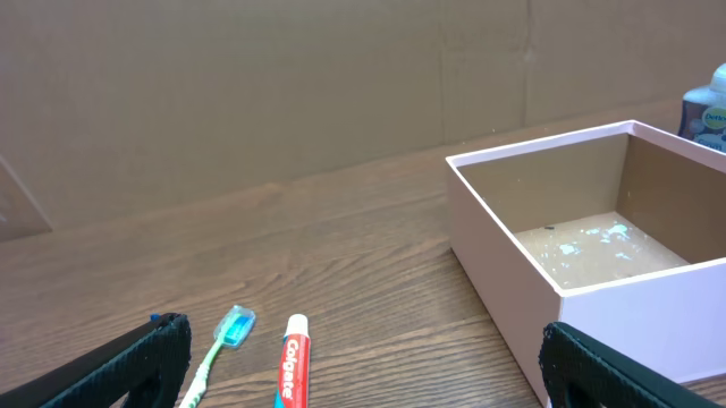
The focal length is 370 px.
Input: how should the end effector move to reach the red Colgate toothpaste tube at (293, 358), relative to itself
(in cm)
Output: left 5.4 cm, down 15.3 cm and forward 12.6 cm
